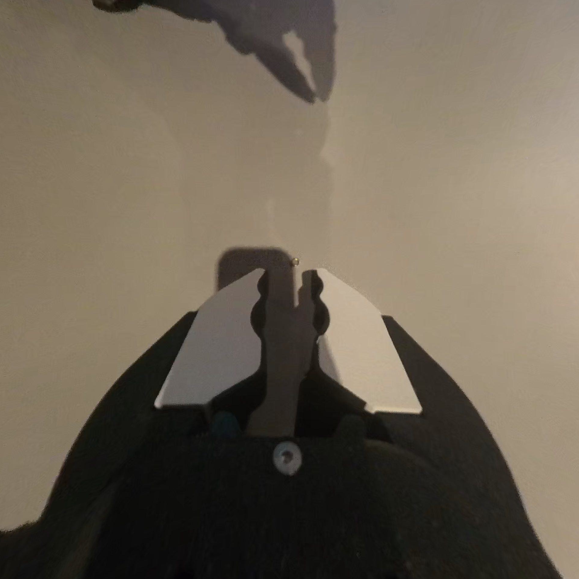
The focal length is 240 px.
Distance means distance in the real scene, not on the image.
Euclidean distance the spot at pixel (x=392, y=9) to the spot at pixel (x=4, y=297): 36.6 centimeters
the spot at pixel (x=317, y=167) distance to camera: 17.6 centimeters
less depth (the spot at pixel (x=392, y=9) vs the spot at pixel (x=388, y=458)): the spot at pixel (x=388, y=458)
viewer distance to the spot at pixel (x=342, y=385): 6.7 centimeters
depth reading for the spot at pixel (x=4, y=297): 14.4 centimeters
distance from camera to the spot at pixel (x=494, y=411): 14.8 centimeters
